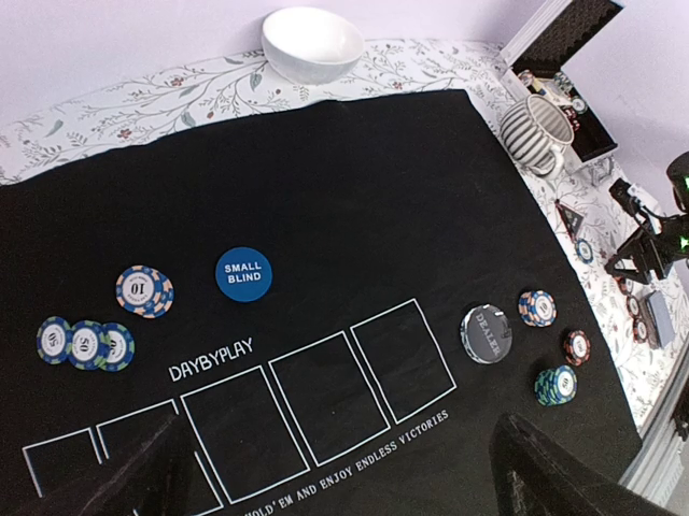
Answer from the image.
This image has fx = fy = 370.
Only counting the approach direction, the SMALL BLIND disc seen at (243,273) is forward of the fingertip plane by 20.4 centimetres.
The lateral shift required before the jaws line up with the SMALL BLIND disc seen at (243,273) is 8.4 centimetres to the left.
